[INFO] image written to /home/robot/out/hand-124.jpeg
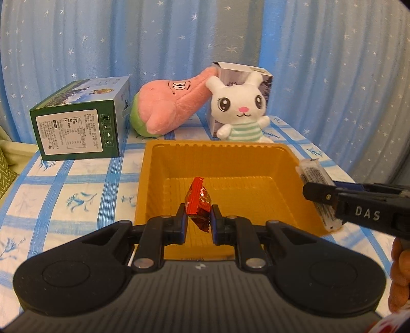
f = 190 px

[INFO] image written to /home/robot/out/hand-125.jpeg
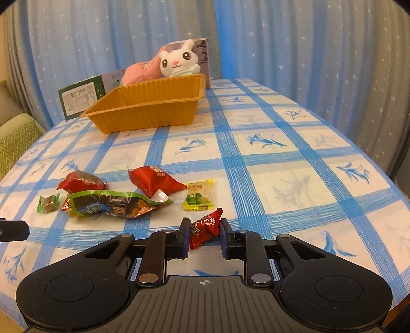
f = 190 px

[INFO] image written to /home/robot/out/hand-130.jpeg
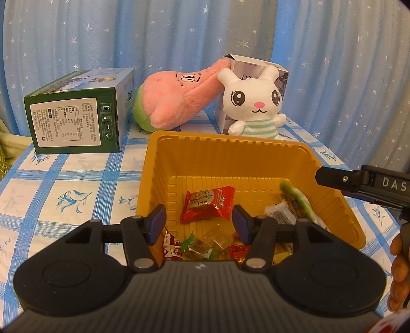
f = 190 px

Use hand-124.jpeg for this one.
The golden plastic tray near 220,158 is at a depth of 34.1 centimeters.
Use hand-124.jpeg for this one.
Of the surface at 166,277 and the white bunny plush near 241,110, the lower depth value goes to the surface at 166,277.
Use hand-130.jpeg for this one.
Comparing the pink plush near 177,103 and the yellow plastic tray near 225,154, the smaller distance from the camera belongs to the yellow plastic tray.
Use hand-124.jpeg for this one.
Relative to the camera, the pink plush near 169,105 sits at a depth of 40.7 centimeters.
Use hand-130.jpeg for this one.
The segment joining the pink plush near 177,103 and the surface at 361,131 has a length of 87.5 centimeters.
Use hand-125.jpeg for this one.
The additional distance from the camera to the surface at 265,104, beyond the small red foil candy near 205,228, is 30.4 centimeters.
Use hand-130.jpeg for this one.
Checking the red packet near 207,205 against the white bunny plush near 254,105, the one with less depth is the red packet.
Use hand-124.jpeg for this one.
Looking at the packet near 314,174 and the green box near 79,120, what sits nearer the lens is the packet.
